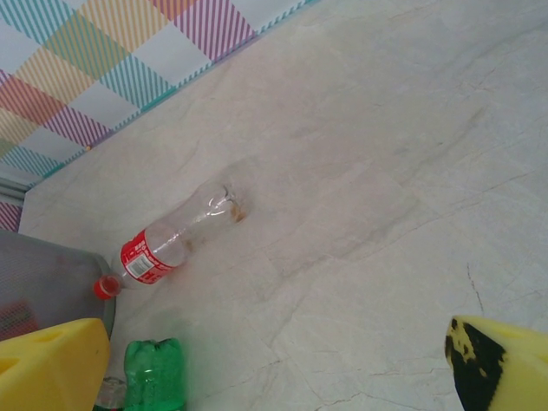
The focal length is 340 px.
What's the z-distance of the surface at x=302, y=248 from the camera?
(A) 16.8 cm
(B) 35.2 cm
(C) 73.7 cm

(B) 35.2 cm

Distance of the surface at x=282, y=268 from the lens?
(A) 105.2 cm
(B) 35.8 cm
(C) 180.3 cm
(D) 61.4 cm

(B) 35.8 cm

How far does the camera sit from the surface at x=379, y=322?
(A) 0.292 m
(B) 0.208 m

(A) 0.292 m

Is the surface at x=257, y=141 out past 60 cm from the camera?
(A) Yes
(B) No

(B) No

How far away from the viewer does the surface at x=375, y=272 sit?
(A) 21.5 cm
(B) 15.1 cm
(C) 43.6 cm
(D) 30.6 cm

(D) 30.6 cm

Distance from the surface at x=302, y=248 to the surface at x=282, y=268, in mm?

30 mm

